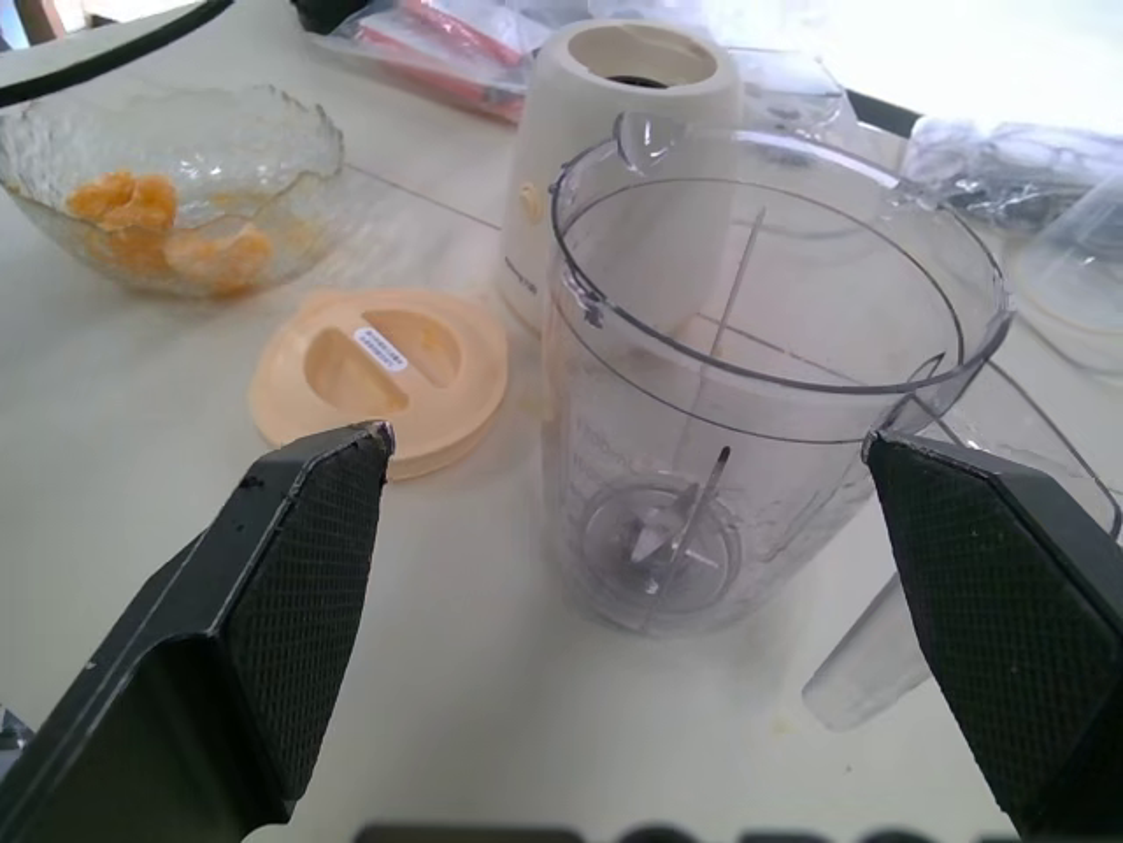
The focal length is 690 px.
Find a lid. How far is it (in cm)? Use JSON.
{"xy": [411, 359], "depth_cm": 36.9}
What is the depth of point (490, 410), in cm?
34.0
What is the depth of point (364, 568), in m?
0.091
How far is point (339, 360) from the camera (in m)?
0.357
